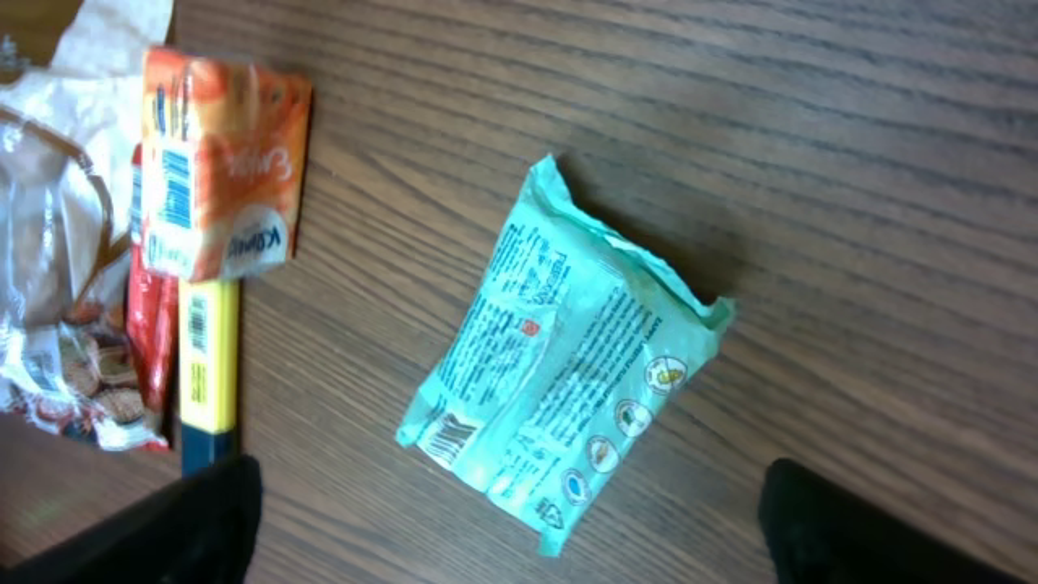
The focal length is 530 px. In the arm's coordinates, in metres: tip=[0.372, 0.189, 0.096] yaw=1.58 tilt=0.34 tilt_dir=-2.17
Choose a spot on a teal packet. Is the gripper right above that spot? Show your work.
Teal packet: at (558, 398)
Spot straight below the gripper: (582, 347)
Offset right in the image ≈ -0.007 m
Offset up in the image ≈ -0.020 m
Image right, in the arm's axes = (cos(yaw), sin(yaw)) = (cos(1.58), sin(1.58)) = (-0.009, 1.000)
Image up, in the arm's axes = (-sin(yaw), cos(yaw)) = (-1.000, -0.009)
Move = offset right × image right + offset up × image up = -0.007 × (-0.009, 1.000) + (-0.020) × (-1.000, -0.009) = (0.020, -0.007) m
New position = tip + move = (0.372, 0.189) + (0.020, -0.007) = (0.392, 0.182) m
Distance to move = √(0.020² + (-0.007)²) = 0.021 m
Lined up (within 0.02 m)? 0.021 ≥ 0.02, so no
